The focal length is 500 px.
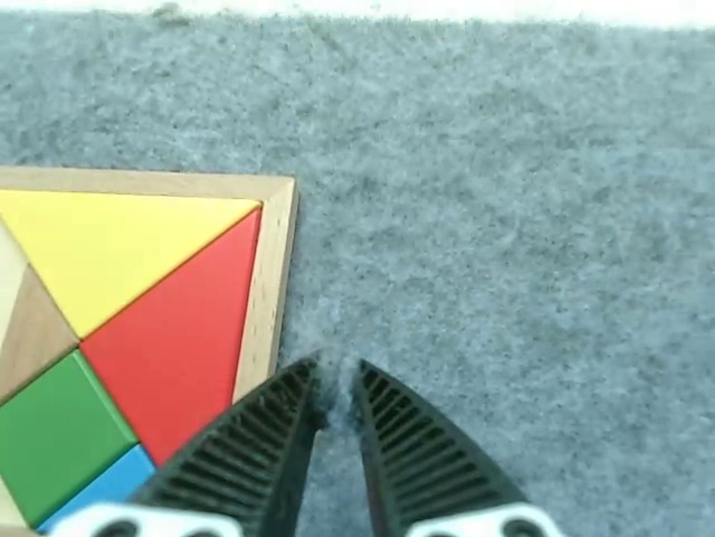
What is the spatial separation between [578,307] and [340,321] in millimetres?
75

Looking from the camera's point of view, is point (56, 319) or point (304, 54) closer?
point (56, 319)

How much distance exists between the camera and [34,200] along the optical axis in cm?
16.9

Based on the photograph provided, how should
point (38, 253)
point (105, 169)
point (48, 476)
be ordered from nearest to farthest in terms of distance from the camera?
point (48, 476) < point (38, 253) < point (105, 169)

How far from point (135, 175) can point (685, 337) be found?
0.18 metres

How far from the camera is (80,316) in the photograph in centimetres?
15.4

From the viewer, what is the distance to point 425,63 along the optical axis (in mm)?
192

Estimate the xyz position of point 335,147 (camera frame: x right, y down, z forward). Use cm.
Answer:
(-1.3, -4.4, 18.1)

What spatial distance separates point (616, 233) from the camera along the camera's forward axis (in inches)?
6.56

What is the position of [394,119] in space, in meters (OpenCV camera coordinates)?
(0.009, -0.055, 0.184)

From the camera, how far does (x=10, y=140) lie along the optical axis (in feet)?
0.62

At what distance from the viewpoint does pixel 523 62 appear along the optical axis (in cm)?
19.0

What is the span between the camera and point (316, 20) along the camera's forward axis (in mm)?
201

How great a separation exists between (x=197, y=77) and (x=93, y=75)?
0.04m

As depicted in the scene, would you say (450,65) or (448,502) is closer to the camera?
(448,502)

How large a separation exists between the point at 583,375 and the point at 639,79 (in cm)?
11.3

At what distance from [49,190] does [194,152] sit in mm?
49

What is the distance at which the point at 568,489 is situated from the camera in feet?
0.47

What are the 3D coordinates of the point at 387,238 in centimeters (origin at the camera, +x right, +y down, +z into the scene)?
(0.6, -1.0, 16.9)

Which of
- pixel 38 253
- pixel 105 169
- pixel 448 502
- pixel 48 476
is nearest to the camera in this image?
pixel 448 502

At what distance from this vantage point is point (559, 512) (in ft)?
0.46

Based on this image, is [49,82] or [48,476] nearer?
[48,476]

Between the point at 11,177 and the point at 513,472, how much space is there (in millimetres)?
189
